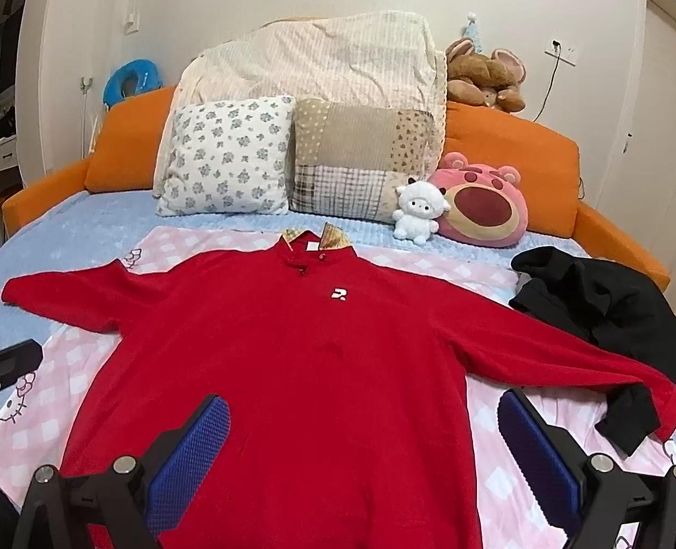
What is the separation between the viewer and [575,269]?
54.5 cm

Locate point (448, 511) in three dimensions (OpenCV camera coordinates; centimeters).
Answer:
(11.3, 24.9, 27.1)

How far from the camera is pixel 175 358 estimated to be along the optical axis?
43.0cm

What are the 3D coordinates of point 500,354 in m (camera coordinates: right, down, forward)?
(0.248, 0.120, 0.454)

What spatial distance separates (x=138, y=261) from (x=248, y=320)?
34.3 cm

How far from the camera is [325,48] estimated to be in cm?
102.0

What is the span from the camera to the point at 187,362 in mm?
426

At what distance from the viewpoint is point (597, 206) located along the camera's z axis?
130.9 cm

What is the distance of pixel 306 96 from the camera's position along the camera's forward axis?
37.93 inches

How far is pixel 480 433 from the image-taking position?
14.36 inches

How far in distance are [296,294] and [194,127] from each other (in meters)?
0.657

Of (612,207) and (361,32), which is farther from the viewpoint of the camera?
(612,207)

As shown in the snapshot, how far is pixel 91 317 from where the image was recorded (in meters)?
0.488

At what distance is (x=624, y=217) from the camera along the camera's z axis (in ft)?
4.370

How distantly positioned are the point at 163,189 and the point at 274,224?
0.391m

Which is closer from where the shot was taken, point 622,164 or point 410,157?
point 410,157

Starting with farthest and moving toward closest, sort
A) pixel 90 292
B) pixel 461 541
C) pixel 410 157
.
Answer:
pixel 410 157
pixel 90 292
pixel 461 541

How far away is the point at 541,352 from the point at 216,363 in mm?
503

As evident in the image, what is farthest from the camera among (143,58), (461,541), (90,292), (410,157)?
(143,58)

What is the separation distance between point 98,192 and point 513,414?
1.463 m

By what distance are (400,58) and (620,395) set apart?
1171 mm

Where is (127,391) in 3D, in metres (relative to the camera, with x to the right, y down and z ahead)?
(-0.295, 0.152, 0.371)

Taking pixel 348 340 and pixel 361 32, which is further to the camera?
pixel 361 32
